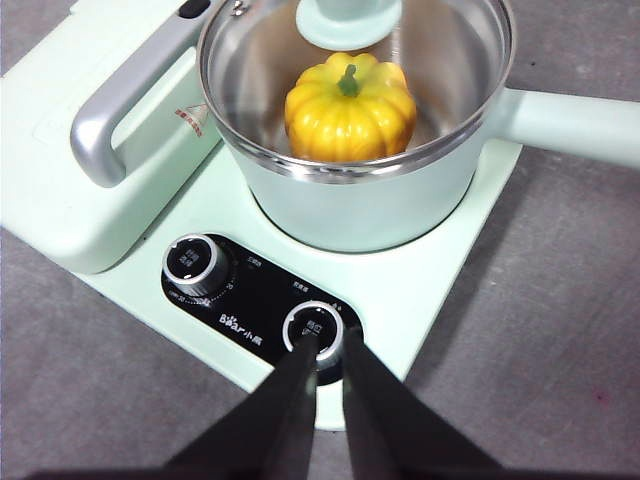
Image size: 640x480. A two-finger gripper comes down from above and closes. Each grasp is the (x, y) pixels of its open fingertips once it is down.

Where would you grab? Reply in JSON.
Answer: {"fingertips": [[180, 229], [223, 313]]}

